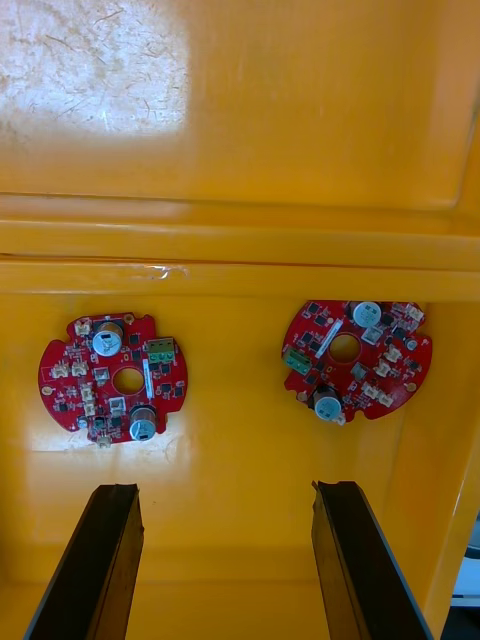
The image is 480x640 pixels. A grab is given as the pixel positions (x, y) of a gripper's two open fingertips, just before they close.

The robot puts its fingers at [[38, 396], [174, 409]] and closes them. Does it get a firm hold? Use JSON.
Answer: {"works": true}

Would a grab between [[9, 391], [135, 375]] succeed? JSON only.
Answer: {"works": false, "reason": "slips"}

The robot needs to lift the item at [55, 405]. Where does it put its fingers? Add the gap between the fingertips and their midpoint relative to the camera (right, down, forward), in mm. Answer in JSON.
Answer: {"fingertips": [[36, 398], [169, 415]], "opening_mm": 89, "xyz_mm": [-85, 65, 262]}

